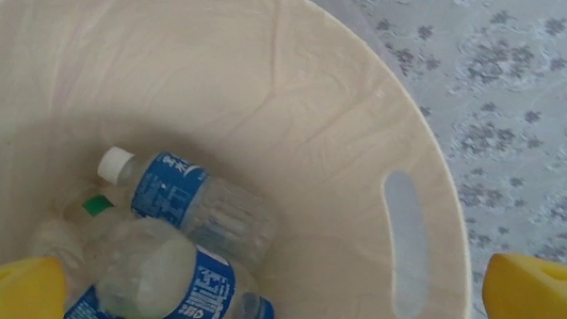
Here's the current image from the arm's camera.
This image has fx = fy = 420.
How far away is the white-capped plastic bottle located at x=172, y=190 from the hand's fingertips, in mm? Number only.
274

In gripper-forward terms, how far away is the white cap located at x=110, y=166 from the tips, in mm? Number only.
248

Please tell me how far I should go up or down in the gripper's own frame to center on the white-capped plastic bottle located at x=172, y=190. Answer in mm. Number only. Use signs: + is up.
-132

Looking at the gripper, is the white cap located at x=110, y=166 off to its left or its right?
left

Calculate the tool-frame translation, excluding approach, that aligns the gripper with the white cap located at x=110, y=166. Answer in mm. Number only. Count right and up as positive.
(-143, -124)

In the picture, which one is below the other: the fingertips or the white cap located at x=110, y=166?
the fingertips

